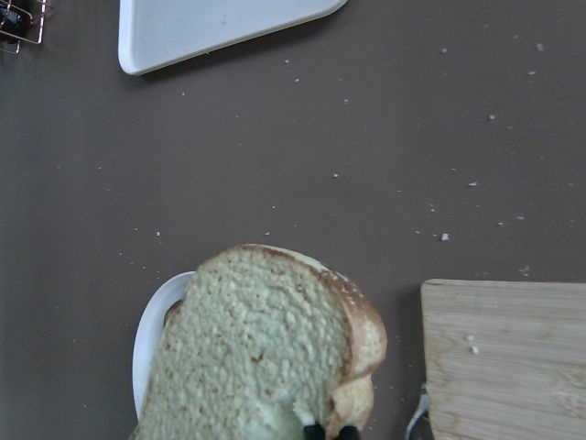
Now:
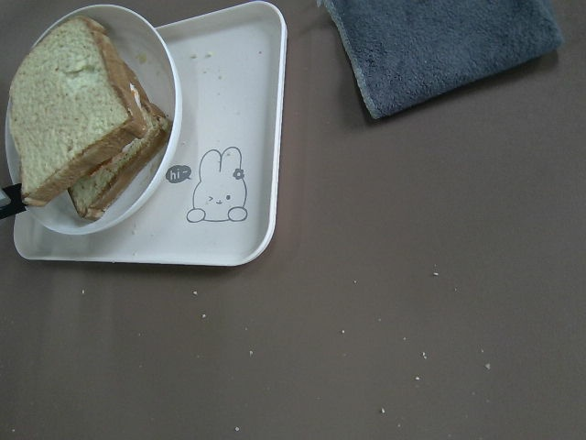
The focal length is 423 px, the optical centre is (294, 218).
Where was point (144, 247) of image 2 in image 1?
[236, 31]
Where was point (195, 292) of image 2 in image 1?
[289, 59]
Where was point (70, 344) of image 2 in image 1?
[175, 142]
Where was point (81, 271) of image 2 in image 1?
[180, 74]
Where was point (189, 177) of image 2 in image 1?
out of view
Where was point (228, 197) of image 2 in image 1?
out of view
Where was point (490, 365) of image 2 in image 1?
out of view
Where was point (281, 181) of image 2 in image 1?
out of view
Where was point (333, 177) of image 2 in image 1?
out of view
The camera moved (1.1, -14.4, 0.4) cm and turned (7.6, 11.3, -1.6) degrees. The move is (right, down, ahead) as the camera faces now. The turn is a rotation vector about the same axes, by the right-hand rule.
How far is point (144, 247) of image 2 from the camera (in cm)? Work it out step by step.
Same point in image 1: (236, 31)
Lens distortion: small
Corrected for the turn = (236, 31) rotated by (-7.6, -11.3, 1.6) degrees = (157, 85)
Shift in y = 85 - 247 = -162 px
Pixels from centre = 85 - 218 = -133 px
Depth = (focal length × move down - pixels from centre × move ahead) / shift = (423 × (-14.4) - (-133) × 0.4) / (-162) = (-6091.2 - (-53.2)) / (-162) = -6038 / (-162) = 37.3 cm
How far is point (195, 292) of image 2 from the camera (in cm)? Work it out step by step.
Same point in image 1: (289, 59)
Lens distortion: small
Corrected for the turn = (289, 59) rotated by (-7.6, -11.3, 1.6) degrees = (210, 117)
Shift in y = 117 - 292 = -175 px
Pixels from centre = 117 - 218 = -101 px
Depth = (focal length × move down - pixels from centre × move ahead) / shift = (423 × (-14.4) - (-101) × 0.4) / (-175) = (-6091.2 - (-40.4)) / (-175) = -6050.8 / (-175) = 34.6 cm
